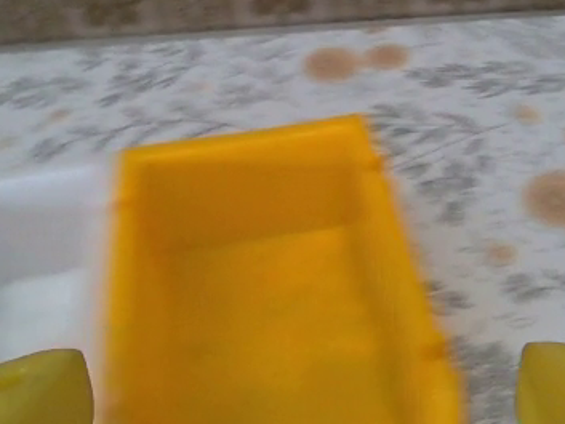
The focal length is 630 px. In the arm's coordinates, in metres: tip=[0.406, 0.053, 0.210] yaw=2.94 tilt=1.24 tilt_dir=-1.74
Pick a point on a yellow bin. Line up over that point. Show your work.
Yellow bin: at (260, 346)
Going straight down, the gripper lands: below the image
Error right in the image ≈ -0.038 m
Error up in the image ≈ 0.103 m
Image right, in the arm's axes = (cos(yaw), sin(yaw)) = (cos(2.94), sin(2.94)) = (-0.980, 0.200)
Image up, in the arm's axes = (-sin(yaw), cos(yaw)) = (-0.200, -0.980)
Move = error right × image right + error up × image up = -0.038 × (-0.980, 0.200) + 0.103 × (-0.200, -0.980) = (0.017, -0.109) m
Target = tip + move = (0.406, 0.053) + (0.017, -0.109) = (0.423, -0.056) m
Length of the move = √(0.017² + (-0.109)²) = 0.110 m
Lined up already (within 0.02 m)? 0.110 ≥ 0.02, so no
